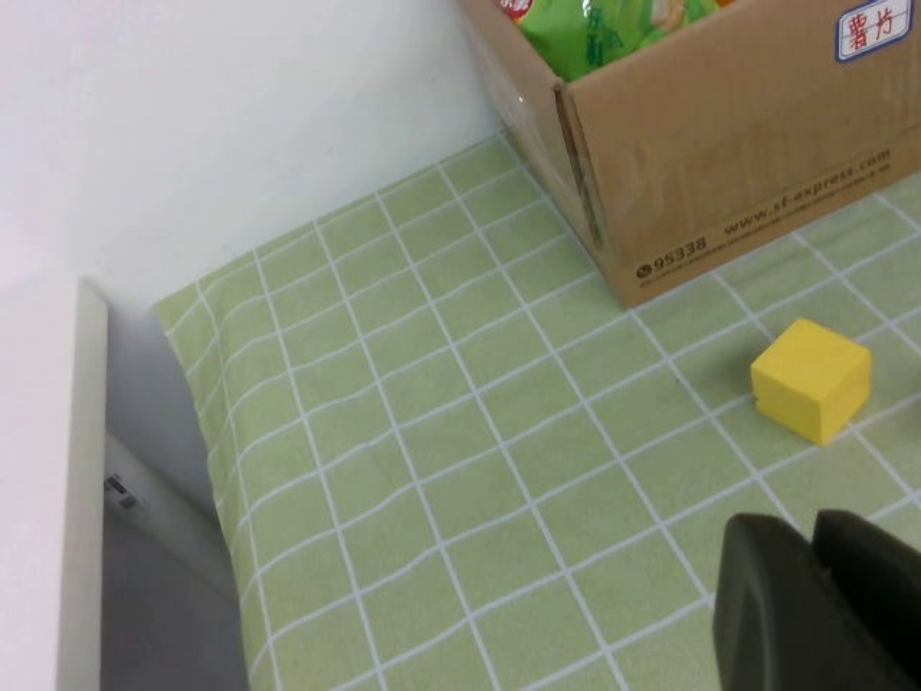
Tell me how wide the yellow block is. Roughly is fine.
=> 5 cm
